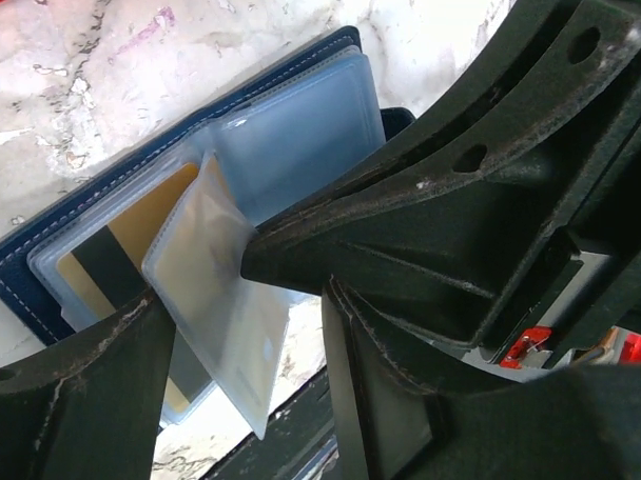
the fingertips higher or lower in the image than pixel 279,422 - Higher.
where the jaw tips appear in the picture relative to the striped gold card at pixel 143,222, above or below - Below.
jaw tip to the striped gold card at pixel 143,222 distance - 4.1 centimeters.
